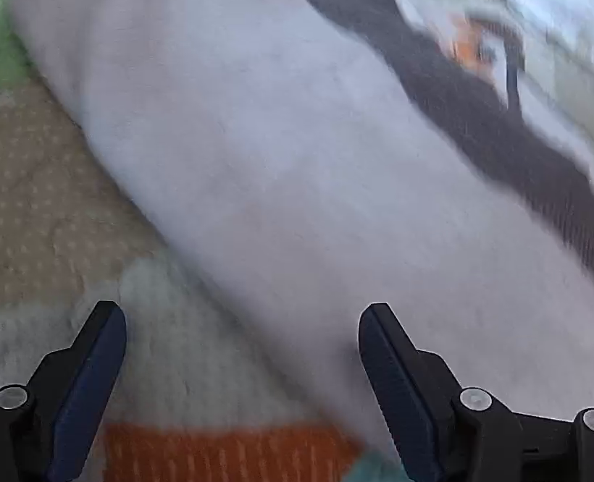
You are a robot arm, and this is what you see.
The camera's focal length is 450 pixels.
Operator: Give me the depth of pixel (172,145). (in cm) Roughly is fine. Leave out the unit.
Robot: 13
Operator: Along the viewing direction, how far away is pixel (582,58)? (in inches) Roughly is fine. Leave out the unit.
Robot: 16
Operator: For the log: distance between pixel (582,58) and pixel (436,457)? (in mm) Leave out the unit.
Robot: 498
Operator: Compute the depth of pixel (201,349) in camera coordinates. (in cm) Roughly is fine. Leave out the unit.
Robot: 12
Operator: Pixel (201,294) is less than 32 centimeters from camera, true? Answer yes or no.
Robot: Yes.
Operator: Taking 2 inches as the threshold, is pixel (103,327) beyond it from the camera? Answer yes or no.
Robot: Yes.
